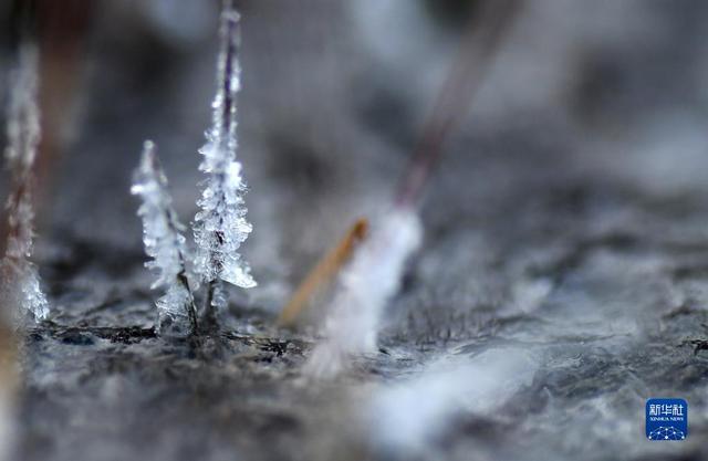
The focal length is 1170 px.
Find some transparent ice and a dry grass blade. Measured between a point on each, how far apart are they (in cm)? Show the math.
Transparent ice: pixel (222, 178), depth ~ 12.3 cm
Dry grass blade: pixel (324, 272), depth ~ 13.7 cm
Difference across the image ~ 1.5 cm
Depth difference = 13.7 - 12.3 = 1.4 cm
Total distance = sqrt(difference across the image**2 + depth difference**2) = sqrt(1.5**2 + 1.4**2) = 2.1 cm
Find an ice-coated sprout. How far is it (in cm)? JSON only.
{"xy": [164, 242], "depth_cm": 12.2}
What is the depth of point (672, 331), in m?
0.138
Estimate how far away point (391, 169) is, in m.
0.180
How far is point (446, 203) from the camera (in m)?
0.170
